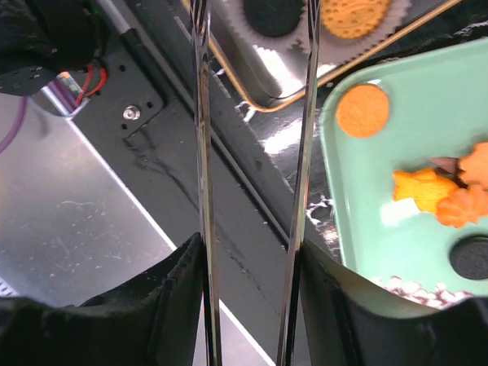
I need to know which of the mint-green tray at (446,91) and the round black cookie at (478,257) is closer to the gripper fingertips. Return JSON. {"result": "mint-green tray"}
